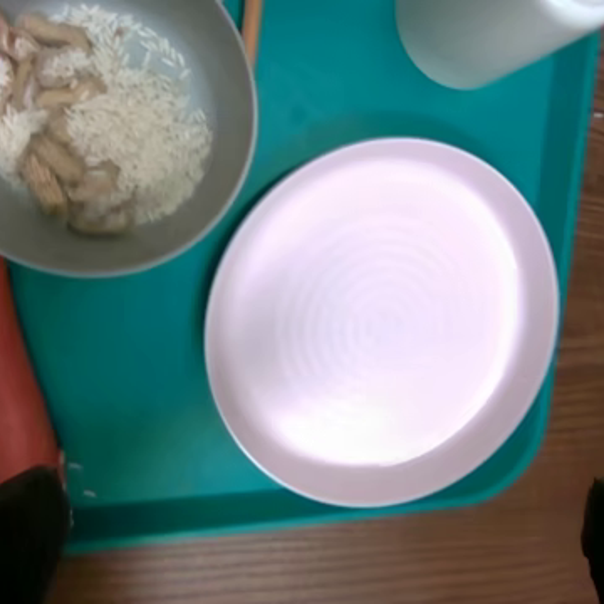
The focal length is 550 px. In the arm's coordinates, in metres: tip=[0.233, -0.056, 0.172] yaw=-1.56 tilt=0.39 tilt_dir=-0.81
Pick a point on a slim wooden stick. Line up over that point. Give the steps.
Slim wooden stick: at (255, 24)
Spot straight below the gripper: (222, 310)
Gap right in the picture ≈ 0.018 m
Gap up in the picture ≈ 0.126 m
Picture right, in the arm's axes = (cos(yaw), sin(yaw)) = (cos(-1.56), sin(-1.56)) = (0.011, -1.000)
Picture up, in the arm's axes = (-sin(yaw), cos(yaw)) = (1.000, 0.011)
Move = gap right × picture right + gap up × picture up = 0.018 × (0.011, -1.000) + 0.126 × (1.000, 0.011) = (0.126, -0.017) m
Target = tip + move = (0.233, -0.056) + (0.126, -0.017) = (0.359, -0.073) m
Distance to move = √(0.126² + (-0.017)²) = 0.127 m
Lined up before the move (within 0.02 m)? 0.127 ≥ 0.02, so no
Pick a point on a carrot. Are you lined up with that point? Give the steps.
Carrot: at (17, 443)
Spot straight below the gripper: (222, 310)
Gap right in the picture ≈ -0.088 m
Gap up in the picture ≈ -0.051 m
Picture right, in the arm's axes = (cos(yaw), sin(yaw)) = (cos(-1.56), sin(-1.56)) = (0.011, -1.000)
Picture up, in the arm's axes = (-sin(yaw), cos(yaw)) = (1.000, 0.011)
Move = gap right × picture right + gap up × picture up = -0.088 × (0.011, -1.000) + (-0.051) × (1.000, 0.011) = (-0.052, 0.087) m
Target = tip + move = (0.233, -0.056) + (-0.052, 0.087) = (0.181, 0.031) m
Distance to move = √((-0.052)² + 0.087²) = 0.101 m
Lined up (within 0.02 m)? 0.101 ≥ 0.02, so no
